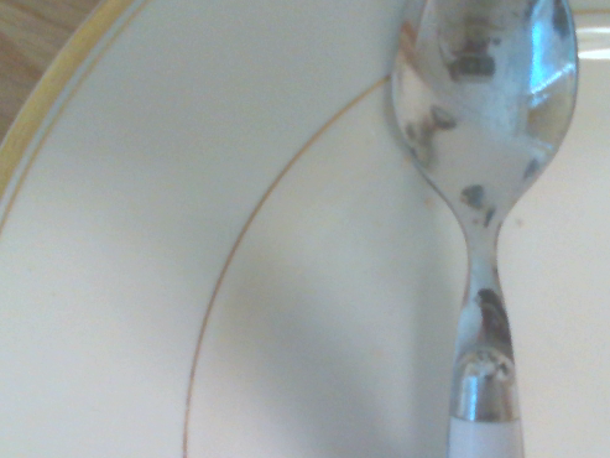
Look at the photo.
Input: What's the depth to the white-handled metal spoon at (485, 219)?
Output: 127 millimetres
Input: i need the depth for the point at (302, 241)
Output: 129 millimetres
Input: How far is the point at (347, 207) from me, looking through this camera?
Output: 130 millimetres
